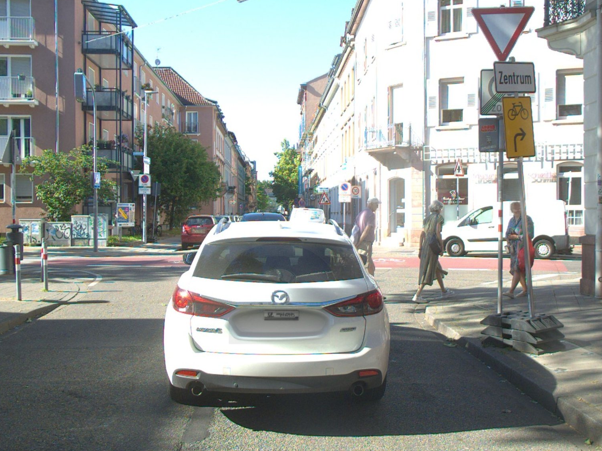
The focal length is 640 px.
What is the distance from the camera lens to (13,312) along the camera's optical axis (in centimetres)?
938

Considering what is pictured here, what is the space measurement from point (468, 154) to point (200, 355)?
81.8 ft

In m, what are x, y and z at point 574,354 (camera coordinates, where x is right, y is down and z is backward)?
(2.76, 1.24, -6.53)

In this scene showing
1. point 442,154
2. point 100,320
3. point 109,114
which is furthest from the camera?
point 109,114

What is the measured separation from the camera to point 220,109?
77.9 m

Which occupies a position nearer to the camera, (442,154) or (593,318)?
(593,318)

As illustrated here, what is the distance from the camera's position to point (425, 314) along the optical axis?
33.4 ft

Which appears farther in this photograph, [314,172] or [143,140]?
[314,172]

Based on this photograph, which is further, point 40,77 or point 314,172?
point 314,172

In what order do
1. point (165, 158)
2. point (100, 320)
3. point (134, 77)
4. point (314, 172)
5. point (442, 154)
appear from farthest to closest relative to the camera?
point (314, 172), point (134, 77), point (165, 158), point (442, 154), point (100, 320)

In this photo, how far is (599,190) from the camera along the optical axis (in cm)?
1010

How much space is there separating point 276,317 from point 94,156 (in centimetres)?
2675

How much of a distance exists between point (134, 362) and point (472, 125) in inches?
925

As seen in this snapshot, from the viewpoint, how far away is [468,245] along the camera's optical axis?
22862 mm

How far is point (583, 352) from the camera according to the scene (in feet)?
21.5

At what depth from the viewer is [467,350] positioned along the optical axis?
24.8 ft

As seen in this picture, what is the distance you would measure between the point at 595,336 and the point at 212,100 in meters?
68.6

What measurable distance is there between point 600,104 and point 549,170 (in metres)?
17.7

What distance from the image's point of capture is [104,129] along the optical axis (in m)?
37.3

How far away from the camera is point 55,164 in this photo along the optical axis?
2818 cm

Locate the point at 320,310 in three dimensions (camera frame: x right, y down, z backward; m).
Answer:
(0.14, 0.57, -4.56)

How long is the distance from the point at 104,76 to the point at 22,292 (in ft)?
95.1

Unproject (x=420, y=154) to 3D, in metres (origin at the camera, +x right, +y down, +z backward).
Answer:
(5.32, -2.98, -28.51)
